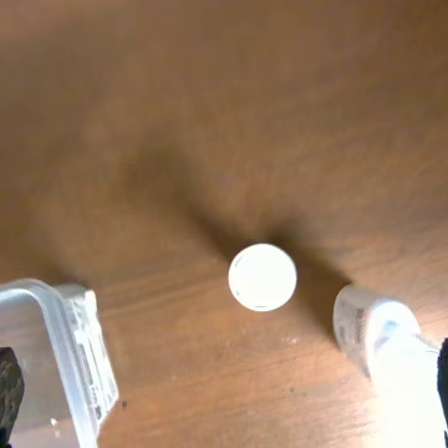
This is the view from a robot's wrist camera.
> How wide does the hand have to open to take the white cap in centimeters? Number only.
3.5
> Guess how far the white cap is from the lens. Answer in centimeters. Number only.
21.0
